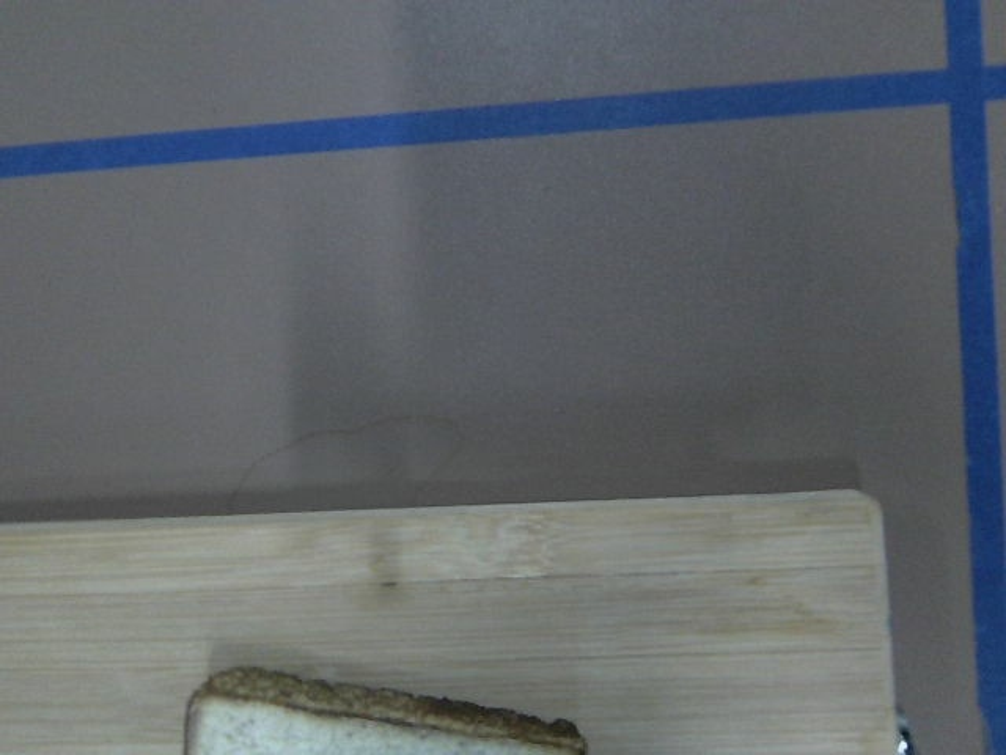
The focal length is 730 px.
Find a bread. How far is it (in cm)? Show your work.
Pixel: (249, 711)
Edge pixels: (187, 710), (511, 710)
Size in the image = 511 - 187 = 324 px
Actual size ≈ 8.8 cm
Depth = focal length × actual size / size in the image = 730 × 8.8 / 324 = 19.8 cm
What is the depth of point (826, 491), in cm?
21.0
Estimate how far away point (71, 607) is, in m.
0.220
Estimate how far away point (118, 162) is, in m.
0.237
